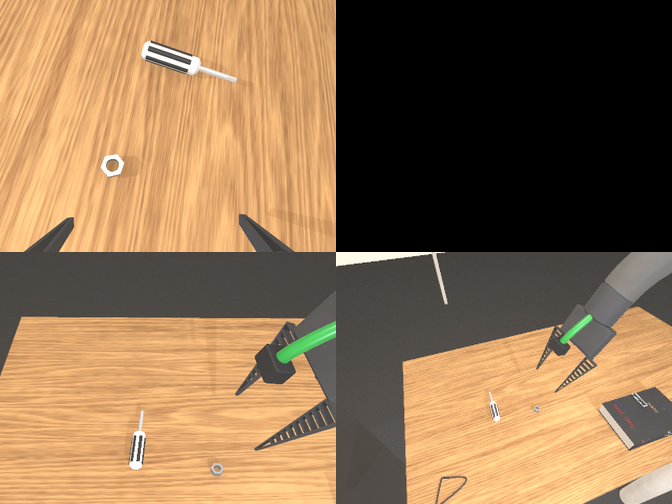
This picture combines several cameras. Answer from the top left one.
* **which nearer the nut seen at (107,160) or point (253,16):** nut seen at (107,160)
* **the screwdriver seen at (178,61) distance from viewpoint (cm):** 21.4
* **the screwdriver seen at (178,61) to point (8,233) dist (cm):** 19.1
